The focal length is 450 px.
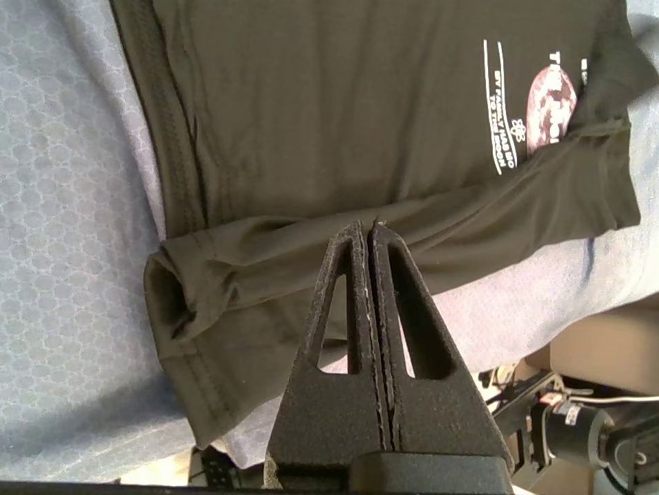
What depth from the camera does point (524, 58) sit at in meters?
0.43

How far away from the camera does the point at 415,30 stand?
1.088 ft

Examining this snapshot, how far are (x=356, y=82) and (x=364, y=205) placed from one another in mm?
79

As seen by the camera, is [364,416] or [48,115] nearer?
[364,416]

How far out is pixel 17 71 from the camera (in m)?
0.17

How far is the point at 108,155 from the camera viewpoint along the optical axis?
0.19 meters

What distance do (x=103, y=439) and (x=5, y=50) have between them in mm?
171

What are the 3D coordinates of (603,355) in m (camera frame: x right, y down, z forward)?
(0.830, 0.326, 1.347)

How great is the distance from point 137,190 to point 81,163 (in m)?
0.02

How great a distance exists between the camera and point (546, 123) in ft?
1.48

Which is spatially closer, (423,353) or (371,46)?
(423,353)

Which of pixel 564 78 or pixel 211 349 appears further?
pixel 564 78

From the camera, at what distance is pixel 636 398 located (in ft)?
4.20

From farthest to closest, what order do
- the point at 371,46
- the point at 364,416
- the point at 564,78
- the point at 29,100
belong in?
the point at 564,78 → the point at 371,46 → the point at 29,100 → the point at 364,416

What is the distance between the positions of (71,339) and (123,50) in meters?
0.13

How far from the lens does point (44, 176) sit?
0.597 feet

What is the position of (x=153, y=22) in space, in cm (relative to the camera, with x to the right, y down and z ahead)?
(-7.9, -10.1, 20.1)

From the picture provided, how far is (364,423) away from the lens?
7.5 cm

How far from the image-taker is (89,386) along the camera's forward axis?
0.20 m

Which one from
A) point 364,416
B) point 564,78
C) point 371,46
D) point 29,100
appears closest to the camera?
point 364,416

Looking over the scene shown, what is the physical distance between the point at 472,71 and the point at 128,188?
0.30 m

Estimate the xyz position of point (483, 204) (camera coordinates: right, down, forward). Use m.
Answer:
(0.126, -0.035, 0.368)

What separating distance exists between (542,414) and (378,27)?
58.5 cm
